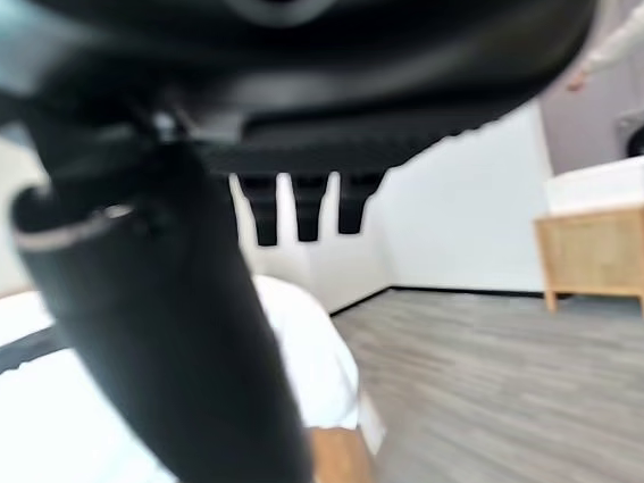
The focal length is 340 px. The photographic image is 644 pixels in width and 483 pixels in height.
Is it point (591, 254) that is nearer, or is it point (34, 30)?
point (34, 30)

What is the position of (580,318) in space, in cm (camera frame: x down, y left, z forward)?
(31.1, -103.6, 140.8)

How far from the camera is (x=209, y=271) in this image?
66 mm

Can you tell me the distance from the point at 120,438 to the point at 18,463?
163 millimetres

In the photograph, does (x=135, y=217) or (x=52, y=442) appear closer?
(x=135, y=217)

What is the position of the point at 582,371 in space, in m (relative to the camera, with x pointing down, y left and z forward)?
(0.411, -0.823, 1.109)

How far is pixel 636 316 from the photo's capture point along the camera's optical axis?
129.0cm

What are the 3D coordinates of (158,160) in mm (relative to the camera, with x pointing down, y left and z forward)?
(-14, 29, 61)

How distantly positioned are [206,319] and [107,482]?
2.514ft

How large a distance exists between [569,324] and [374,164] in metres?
1.67

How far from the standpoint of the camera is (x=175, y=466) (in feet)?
0.24

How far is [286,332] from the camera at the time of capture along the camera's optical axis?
2.546ft

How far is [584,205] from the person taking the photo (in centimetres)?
161.0

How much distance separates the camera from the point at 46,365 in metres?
0.67

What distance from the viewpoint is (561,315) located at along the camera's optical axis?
1.49 metres

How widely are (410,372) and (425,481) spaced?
54.8 cm

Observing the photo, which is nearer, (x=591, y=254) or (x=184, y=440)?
(x=184, y=440)

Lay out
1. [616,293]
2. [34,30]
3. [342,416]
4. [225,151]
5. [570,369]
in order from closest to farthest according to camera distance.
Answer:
[34,30], [225,151], [342,416], [570,369], [616,293]

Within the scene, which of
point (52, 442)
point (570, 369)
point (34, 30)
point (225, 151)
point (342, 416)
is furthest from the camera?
point (570, 369)

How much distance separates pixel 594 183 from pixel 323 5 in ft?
6.35

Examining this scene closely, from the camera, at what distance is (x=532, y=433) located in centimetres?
93.8

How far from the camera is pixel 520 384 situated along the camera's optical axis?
114.1 cm

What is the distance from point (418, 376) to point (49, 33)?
4.961 ft
